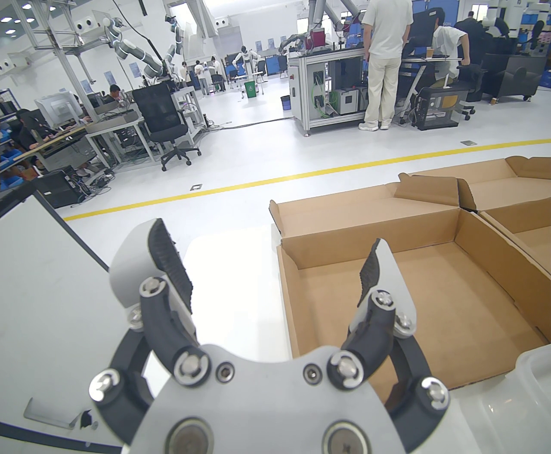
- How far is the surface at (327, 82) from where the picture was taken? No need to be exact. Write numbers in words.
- Two hundred ninety-five centimetres
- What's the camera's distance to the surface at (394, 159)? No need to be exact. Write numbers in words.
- Two hundred three centimetres
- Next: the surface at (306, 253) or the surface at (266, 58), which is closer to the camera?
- The surface at (306, 253)
